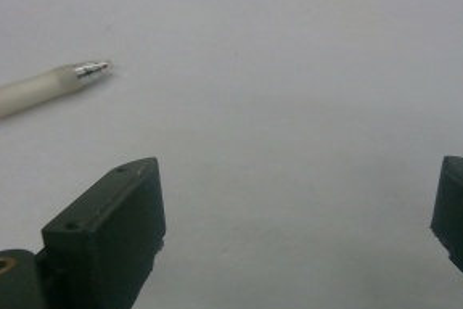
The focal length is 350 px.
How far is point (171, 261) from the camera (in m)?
0.124
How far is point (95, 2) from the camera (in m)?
0.194
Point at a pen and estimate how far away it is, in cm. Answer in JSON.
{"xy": [0, 102], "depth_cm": 14.8}
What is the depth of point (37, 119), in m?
0.154
